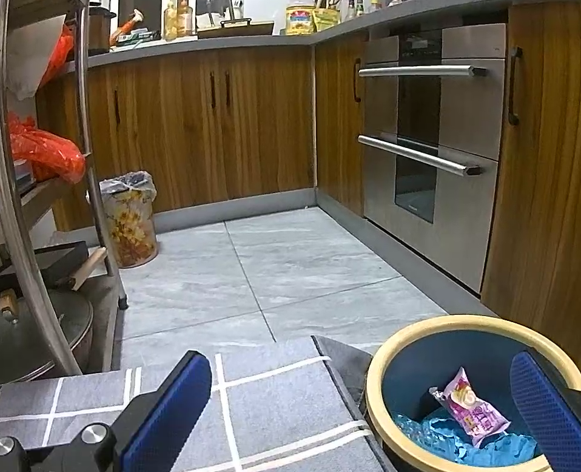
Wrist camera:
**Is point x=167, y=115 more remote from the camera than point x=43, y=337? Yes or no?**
Yes

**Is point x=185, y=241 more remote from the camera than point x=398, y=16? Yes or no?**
Yes

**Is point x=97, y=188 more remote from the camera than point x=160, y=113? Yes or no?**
No

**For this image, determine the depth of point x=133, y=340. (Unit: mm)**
About 910 mm

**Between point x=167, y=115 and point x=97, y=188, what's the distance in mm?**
About 621 mm

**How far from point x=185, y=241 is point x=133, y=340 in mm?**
About 642 mm

